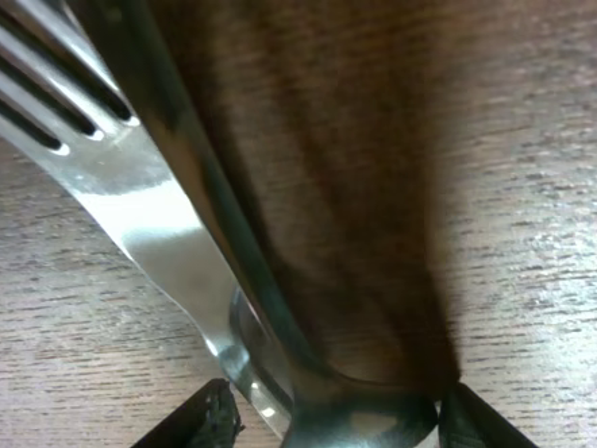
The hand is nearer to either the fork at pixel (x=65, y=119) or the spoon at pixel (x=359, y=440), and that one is the spoon.
